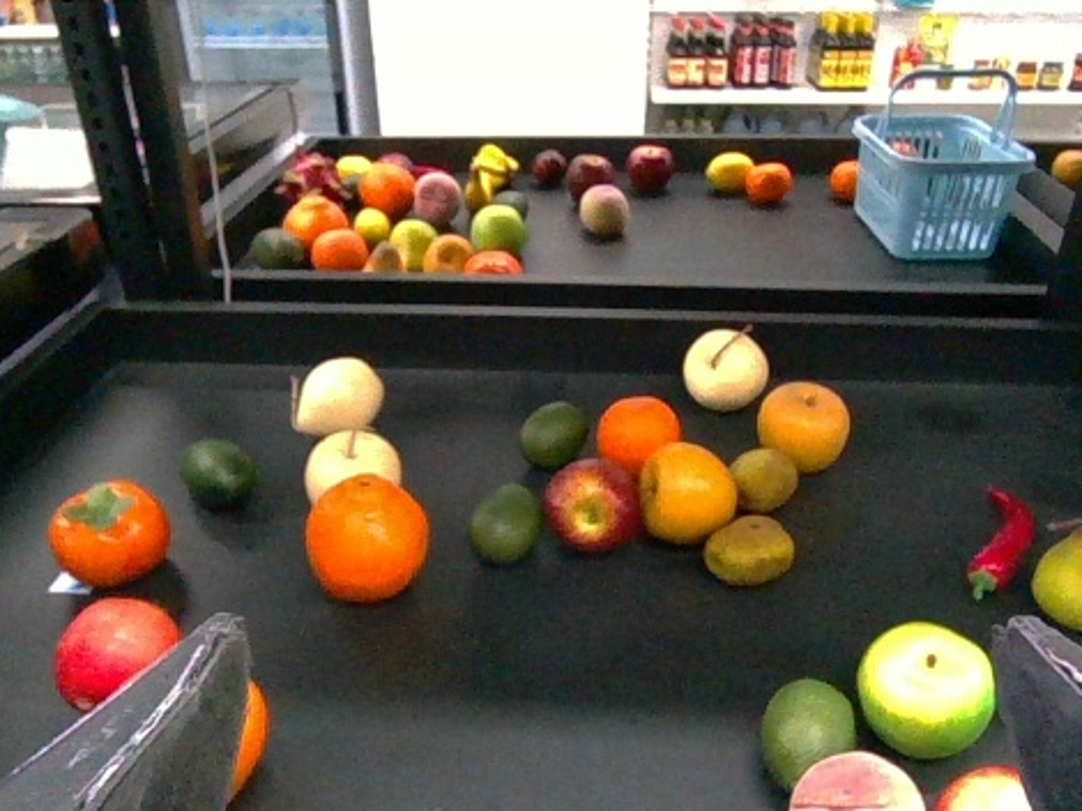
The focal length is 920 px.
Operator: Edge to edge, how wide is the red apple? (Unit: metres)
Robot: 0.078 m
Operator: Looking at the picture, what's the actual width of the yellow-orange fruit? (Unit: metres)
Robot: 0.083 m
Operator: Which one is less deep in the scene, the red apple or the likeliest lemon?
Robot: the red apple
